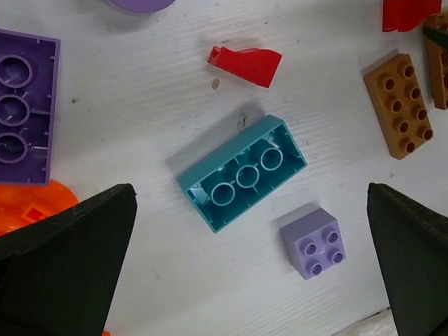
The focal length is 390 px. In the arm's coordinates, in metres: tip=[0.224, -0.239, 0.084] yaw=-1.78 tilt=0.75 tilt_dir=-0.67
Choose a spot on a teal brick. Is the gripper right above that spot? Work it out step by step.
Teal brick: pixel (241, 172)
Where the gripper would land: (202, 150)
Offset right in the image ≈ 0.018 m
Offset up in the image ≈ -0.012 m
Image right, in the arm's axes = (cos(yaw), sin(yaw)) = (cos(-1.78), sin(-1.78)) = (-0.208, -0.978)
Image up, in the arm's axes = (-sin(yaw), cos(yaw)) = (0.978, -0.208)
Move = offset right × image right + offset up × image up = 0.018 × (-0.208, -0.978) + (-0.012) × (0.978, -0.208) = (-0.015, -0.015) m
New position = tip + move = (0.224, -0.239) + (-0.015, -0.015) = (0.209, -0.254) m
Distance to move = √((-0.015)² + (-0.015)²) = 0.021 m
Lined up (within 0.02 m)? 0.021 ≥ 0.02, so no
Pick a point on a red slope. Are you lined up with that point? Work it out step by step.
Red slope: pixel (246, 64)
Where the gripper would land: (202, 150)
Offset right in the image ≈ 0.022 m
Offset up in the image ≈ 0.047 m
Image right, in the arm's axes = (cos(yaw), sin(yaw)) = (cos(-1.78), sin(-1.78)) = (-0.208, -0.978)
Image up, in the arm's axes = (-sin(yaw), cos(yaw)) = (0.978, -0.208)
Move = offset right × image right + offset up × image up = 0.022 × (-0.208, -0.978) + 0.047 × (0.978, -0.208) = (0.041, -0.031) m
New position = tip + move = (0.224, -0.239) + (0.041, -0.031) = (0.265, -0.270) m
Distance to move = √(0.041² + (-0.031)²) = 0.051 m
Lined up (within 0.02 m)? 0.051 ≥ 0.02, so no
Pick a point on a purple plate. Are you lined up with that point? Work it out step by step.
Purple plate: pixel (9, 104)
Where the gripper would land: (202, 150)
Offset right in the image ≈ -0.085 m
Offset up in the image ≈ 0.032 m
Image right, in the arm's axes = (cos(yaw), sin(yaw)) = (cos(-1.78), sin(-1.78)) = (-0.208, -0.978)
Image up, in the arm's axes = (-sin(yaw), cos(yaw)) = (0.978, -0.208)
Move = offset right × image right + offset up × image up = -0.085 × (-0.208, -0.978) + 0.032 × (0.978, -0.208) = (0.049, 0.076) m
New position = tip + move = (0.224, -0.239) + (0.049, 0.076) = (0.273, -0.163) m
Distance to move = √(0.049² + 0.076²) = 0.090 m
Lined up (within 0.02 m)? 0.090 ≥ 0.02, so no
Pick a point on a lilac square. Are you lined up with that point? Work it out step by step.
Lilac square: pixel (313, 244)
Where the gripper would land: (202, 150)
Offset right in the image ≈ 0.062 m
Offset up in the image ≈ -0.060 m
Image right, in the arm's axes = (cos(yaw), sin(yaw)) = (cos(-1.78), sin(-1.78)) = (-0.208, -0.978)
Image up, in the arm's axes = (-sin(yaw), cos(yaw)) = (0.978, -0.208)
Move = offset right × image right + offset up × image up = 0.062 × (-0.208, -0.978) + (-0.060) × (0.978, -0.208) = (-0.072, -0.048) m
New position = tip + move = (0.224, -0.239) + (-0.072, -0.048) = (0.152, -0.287) m
Distance to move = √((-0.072)² + (-0.048)²) = 0.087 m
Lined up (within 0.02 m)? 0.087 ≥ 0.02, so no
